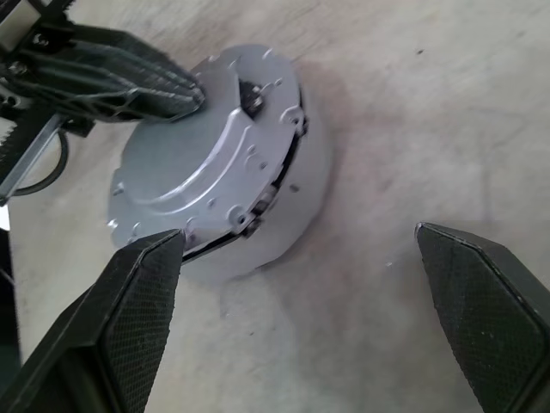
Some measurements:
Seen from the camera, the motor housing @ (x=302, y=190) lies at a depth of 11 cm.
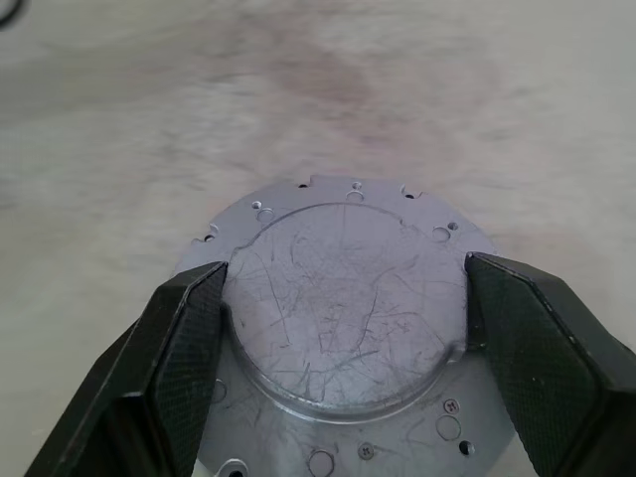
Seen from the camera, the point at (x=186, y=324) lies at a depth of 7 cm.
